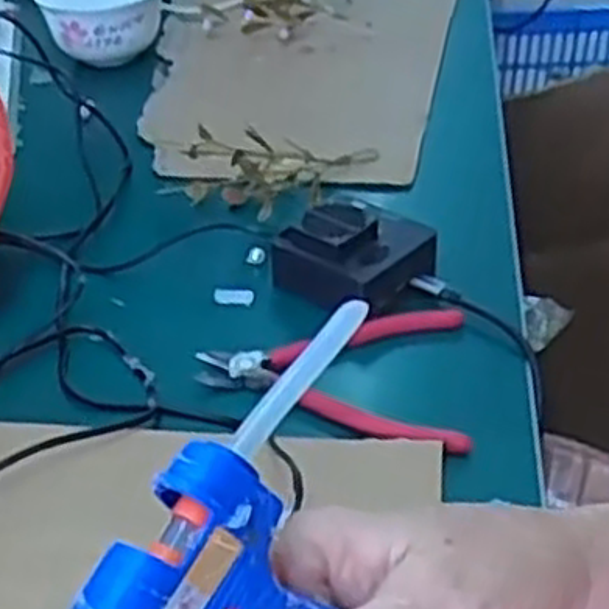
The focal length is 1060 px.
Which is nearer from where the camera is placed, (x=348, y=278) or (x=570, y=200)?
(x=348, y=278)

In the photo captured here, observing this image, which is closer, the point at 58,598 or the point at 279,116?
the point at 58,598

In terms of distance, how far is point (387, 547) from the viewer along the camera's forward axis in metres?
0.28

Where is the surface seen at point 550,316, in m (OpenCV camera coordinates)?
(0.153, 0.009, 0.682)

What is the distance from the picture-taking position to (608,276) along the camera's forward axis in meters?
1.10

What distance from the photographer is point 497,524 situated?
0.29 meters

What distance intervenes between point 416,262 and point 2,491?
11.24 inches

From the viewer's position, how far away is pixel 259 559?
0.839 ft

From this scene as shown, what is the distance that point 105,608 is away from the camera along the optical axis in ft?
0.77

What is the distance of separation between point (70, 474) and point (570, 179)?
2.173ft

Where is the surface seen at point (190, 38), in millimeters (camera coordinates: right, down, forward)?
(-106, -242, 1008)

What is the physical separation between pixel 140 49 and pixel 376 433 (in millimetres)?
554

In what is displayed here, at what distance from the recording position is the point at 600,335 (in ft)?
3.64

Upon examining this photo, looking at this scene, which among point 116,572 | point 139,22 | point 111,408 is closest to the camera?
point 116,572

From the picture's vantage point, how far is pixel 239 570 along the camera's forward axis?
25.2 cm

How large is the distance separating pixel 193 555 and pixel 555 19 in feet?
6.03

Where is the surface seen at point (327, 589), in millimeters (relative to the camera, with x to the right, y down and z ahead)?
(6, 76, 276)

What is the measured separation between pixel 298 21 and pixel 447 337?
0.46 metres

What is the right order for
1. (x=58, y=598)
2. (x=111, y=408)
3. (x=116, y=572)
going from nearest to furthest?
1. (x=116, y=572)
2. (x=58, y=598)
3. (x=111, y=408)

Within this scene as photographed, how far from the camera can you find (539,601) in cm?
27.4

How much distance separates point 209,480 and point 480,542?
77 mm

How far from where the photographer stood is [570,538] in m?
0.30

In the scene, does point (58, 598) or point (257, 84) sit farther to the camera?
point (257, 84)
